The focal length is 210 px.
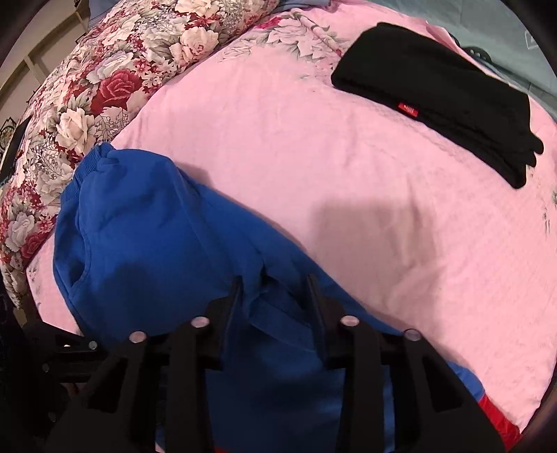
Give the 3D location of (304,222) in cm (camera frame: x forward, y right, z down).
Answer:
(14.4, 1.9, -0.3)

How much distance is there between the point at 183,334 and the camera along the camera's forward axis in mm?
64

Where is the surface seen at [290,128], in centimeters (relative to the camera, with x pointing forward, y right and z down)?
(17.3, 1.3, -8.6)

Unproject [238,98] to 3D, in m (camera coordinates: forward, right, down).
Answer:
(0.198, -0.040, -0.139)

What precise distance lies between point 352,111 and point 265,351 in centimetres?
20.4

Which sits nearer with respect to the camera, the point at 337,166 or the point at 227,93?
the point at 337,166

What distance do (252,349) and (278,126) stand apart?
173mm

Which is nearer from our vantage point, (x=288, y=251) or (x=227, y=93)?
(x=288, y=251)

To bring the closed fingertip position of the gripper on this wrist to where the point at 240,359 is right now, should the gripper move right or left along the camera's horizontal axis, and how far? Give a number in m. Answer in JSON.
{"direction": "left", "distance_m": 0.021}

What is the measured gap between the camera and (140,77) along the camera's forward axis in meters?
0.193

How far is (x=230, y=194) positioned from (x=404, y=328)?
158 mm

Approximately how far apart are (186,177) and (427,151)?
0.205m

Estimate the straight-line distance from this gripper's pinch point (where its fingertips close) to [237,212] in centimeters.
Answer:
5.2

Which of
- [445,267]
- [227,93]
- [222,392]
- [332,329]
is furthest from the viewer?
[227,93]

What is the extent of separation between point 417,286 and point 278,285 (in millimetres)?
94

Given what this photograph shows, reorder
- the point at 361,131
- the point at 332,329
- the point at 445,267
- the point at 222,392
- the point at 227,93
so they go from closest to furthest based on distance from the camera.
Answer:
the point at 332,329
the point at 222,392
the point at 445,267
the point at 361,131
the point at 227,93

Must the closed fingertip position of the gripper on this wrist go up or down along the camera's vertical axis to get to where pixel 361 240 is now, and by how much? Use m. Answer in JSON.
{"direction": "up", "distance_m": 0.028}

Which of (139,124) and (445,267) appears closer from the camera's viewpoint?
(445,267)

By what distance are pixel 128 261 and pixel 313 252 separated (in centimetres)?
13.2

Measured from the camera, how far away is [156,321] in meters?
0.114

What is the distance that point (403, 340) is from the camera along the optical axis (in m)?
0.061

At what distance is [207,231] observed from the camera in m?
0.129

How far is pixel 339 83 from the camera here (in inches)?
6.88

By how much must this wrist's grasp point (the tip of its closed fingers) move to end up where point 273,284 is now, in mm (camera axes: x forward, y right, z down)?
(-10, -3, -4)

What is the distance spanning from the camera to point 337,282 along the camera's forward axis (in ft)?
0.422

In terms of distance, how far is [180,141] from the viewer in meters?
0.189

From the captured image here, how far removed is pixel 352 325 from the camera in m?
0.070
